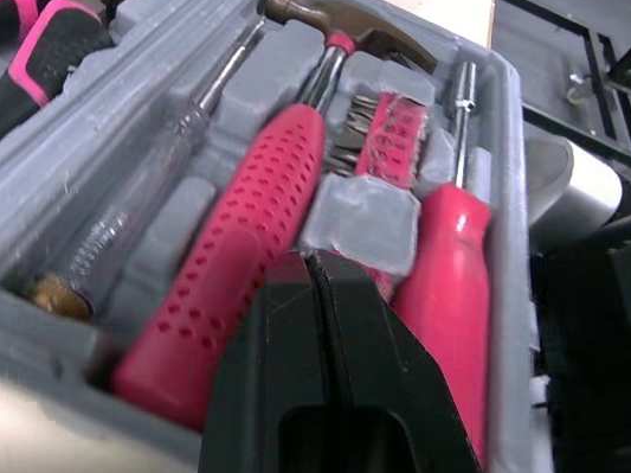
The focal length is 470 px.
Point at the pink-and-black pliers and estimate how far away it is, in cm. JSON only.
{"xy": [57, 11], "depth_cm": 13.8}
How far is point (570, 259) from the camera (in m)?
0.276
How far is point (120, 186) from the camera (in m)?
0.115
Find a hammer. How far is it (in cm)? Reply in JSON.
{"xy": [289, 0], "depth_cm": 18.9}
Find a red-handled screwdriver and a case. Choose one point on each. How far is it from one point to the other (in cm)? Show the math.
Red-handled screwdriver: at (165, 374), depth ≈ 8.8 cm
Case: at (15, 210), depth ≈ 9.8 cm
Offset in the image plane ≈ 4.6 cm
Depth offset = 9.8 - 8.8 = 1.0 cm
Straight-line distance = sqrt(offset in the image plane^2 + depth offset^2) = sqrt(4.6^2 + 1.0^2) = 4.7 cm
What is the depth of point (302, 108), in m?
0.146
